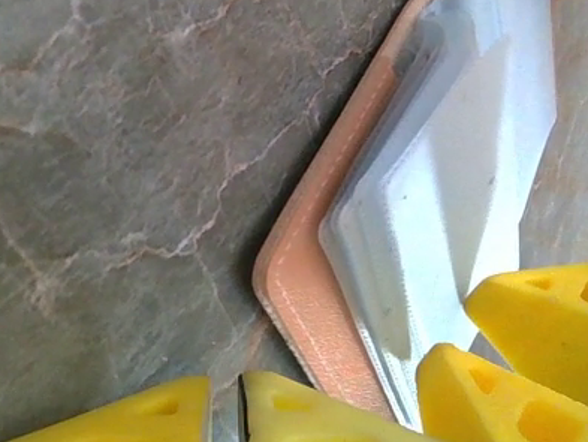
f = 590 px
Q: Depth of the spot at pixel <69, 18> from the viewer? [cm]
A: 6.6cm.
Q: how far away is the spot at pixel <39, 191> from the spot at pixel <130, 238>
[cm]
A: 1.7cm
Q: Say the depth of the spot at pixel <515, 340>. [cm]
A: Estimated at 16.5cm.
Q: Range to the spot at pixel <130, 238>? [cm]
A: Estimated at 8.2cm.
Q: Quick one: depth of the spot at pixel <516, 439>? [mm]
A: Close to 107mm.
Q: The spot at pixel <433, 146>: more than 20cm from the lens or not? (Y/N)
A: N
